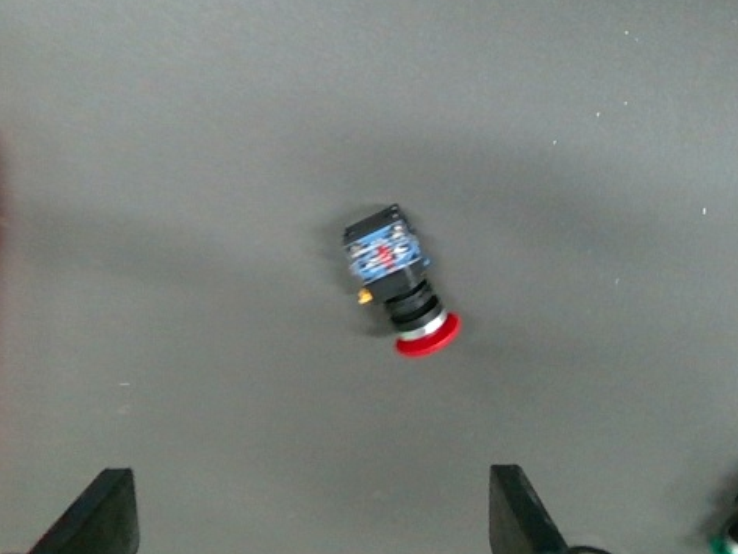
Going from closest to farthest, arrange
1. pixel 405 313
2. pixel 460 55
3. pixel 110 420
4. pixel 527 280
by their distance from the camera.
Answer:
pixel 460 55 → pixel 405 313 → pixel 527 280 → pixel 110 420

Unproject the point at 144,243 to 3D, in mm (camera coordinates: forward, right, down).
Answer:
(326, -122, -18)

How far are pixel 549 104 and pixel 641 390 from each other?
0.18 m

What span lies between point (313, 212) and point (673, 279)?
0.669 feet

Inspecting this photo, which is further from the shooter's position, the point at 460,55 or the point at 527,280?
the point at 527,280

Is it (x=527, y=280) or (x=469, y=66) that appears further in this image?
(x=527, y=280)

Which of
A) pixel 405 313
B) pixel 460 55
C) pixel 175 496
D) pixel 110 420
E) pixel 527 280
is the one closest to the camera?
pixel 460 55

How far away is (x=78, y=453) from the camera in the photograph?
379 mm

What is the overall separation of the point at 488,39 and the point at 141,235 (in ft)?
0.67

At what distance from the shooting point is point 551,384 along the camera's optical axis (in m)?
0.37

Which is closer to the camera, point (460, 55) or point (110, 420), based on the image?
point (460, 55)

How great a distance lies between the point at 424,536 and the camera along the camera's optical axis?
413mm

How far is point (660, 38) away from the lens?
0.29m

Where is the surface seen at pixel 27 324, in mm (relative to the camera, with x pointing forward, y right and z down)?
(342, -197, 27)

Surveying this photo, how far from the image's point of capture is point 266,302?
1.120 ft

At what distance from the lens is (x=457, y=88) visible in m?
0.30

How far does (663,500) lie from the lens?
15.95 inches

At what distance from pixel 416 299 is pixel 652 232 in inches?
5.33

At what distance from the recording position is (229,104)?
0.30 meters

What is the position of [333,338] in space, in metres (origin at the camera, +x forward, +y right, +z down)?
(0.352, -0.021, 0.036)

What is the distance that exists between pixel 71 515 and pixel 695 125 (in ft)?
1.05

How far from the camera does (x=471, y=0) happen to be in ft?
0.93

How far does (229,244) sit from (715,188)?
10.24 inches
